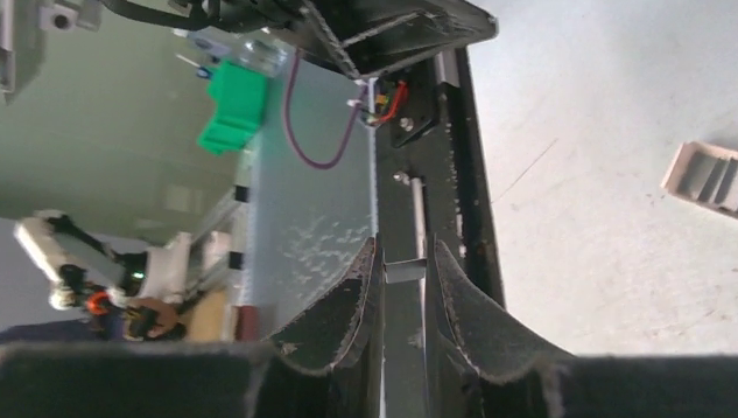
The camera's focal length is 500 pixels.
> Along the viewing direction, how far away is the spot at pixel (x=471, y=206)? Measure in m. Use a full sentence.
The range from the camera to the spot at pixel (x=471, y=206) is 0.432 metres.
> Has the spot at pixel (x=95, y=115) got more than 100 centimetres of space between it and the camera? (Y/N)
Y
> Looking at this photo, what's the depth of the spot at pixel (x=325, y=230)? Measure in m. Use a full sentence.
The range from the camera to the spot at pixel (x=325, y=230) is 0.632 metres.
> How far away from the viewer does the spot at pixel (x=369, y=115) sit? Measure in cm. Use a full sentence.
The camera is separated from the spot at pixel (x=369, y=115) by 58.8 centimetres.
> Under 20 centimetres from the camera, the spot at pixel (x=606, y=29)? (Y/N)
N
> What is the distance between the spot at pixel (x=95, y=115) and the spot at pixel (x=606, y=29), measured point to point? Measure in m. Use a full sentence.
The distance from the spot at pixel (x=95, y=115) to the spot at pixel (x=606, y=29) is 1.612 metres.
